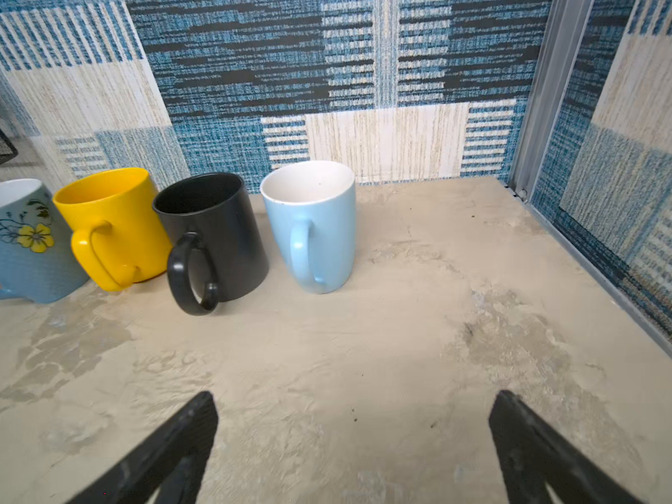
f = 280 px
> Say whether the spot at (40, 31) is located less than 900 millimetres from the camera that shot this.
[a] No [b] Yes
[b]
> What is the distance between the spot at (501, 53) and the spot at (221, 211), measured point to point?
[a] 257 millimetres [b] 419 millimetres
[b]
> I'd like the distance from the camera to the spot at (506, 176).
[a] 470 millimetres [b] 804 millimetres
[a]
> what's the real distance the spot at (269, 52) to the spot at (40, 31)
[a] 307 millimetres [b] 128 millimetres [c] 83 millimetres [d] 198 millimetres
[a]
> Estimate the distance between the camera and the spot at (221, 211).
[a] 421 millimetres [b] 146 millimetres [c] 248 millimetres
[c]
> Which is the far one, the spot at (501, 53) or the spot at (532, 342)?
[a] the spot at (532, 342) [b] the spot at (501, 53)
[b]
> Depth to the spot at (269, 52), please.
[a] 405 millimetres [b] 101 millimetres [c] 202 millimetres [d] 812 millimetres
[a]
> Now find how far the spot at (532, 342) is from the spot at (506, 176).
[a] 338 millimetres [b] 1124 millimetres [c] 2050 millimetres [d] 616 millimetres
[a]
